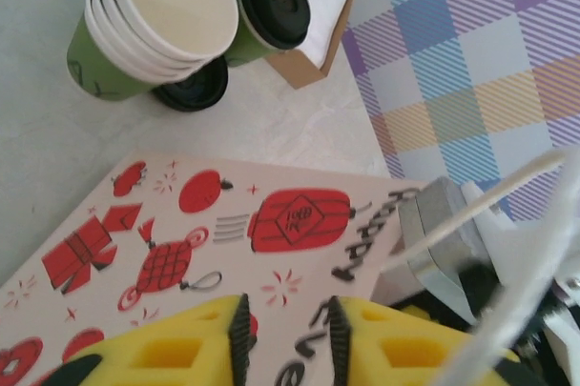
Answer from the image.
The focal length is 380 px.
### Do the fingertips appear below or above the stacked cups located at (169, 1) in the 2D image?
In the 2D image, the fingertips are below the stacked cups located at (169, 1).

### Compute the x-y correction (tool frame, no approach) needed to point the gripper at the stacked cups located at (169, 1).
The offset is 0.089 meters to the left and 0.066 meters up.

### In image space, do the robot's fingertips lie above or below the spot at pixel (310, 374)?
In the picture, the robot's fingertips are above the spot at pixel (310, 374).

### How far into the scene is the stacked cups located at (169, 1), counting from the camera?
Roughly 0.279 meters.

